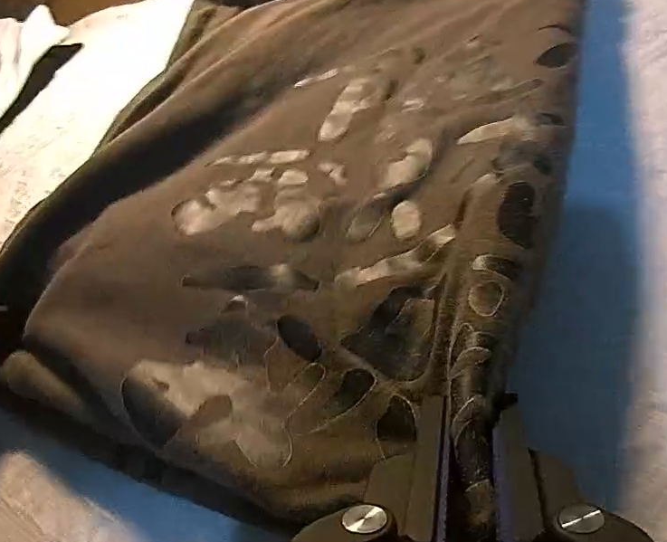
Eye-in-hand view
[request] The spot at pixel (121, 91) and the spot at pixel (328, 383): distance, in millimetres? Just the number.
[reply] 302
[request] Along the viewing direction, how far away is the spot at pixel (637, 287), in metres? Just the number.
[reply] 0.155
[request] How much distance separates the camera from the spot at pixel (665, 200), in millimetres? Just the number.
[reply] 174
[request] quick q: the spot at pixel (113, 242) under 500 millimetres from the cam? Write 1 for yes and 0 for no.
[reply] 1
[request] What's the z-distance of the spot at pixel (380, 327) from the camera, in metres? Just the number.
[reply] 0.145
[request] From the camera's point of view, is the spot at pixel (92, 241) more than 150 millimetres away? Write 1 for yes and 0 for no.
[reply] 1
